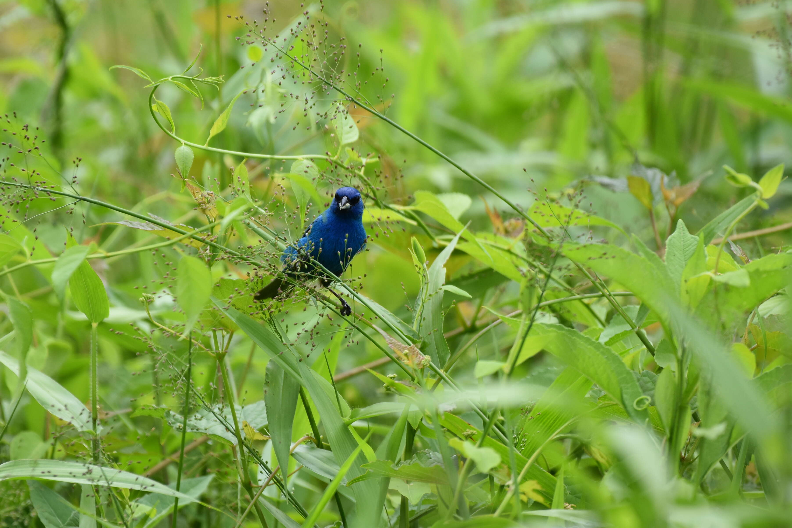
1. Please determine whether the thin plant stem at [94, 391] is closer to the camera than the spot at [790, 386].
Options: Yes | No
No
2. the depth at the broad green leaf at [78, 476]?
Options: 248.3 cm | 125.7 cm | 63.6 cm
63.6 cm
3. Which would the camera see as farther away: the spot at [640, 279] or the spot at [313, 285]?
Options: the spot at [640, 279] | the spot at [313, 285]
the spot at [313, 285]
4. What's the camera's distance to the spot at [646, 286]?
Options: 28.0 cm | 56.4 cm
56.4 cm
